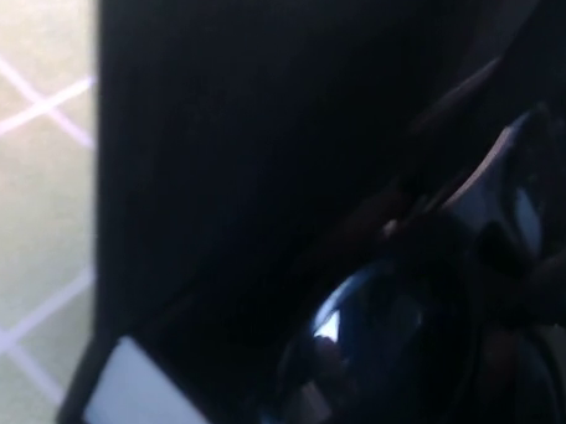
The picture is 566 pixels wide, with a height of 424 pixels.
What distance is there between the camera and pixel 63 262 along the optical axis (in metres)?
0.155

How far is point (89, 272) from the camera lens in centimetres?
15.6

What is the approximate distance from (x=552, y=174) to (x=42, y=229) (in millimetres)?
107

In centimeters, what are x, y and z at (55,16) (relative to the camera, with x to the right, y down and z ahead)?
(-5.8, -5.0, 19.5)

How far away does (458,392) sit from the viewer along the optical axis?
124 millimetres

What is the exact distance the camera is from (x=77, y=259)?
6.18 inches

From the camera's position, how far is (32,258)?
0.503ft

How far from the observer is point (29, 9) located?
193mm

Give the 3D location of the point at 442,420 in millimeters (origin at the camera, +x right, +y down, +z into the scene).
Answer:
(26, 34, 122)

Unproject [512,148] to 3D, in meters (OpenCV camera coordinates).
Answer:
(0.048, -0.013, 0.157)

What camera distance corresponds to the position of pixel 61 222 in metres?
0.161

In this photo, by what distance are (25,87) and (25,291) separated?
55 mm

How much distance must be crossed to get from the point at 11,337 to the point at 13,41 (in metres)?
0.080

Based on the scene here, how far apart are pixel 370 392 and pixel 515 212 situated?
0.167 feet

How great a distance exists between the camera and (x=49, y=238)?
0.157m

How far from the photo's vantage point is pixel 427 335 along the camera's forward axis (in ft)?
0.416
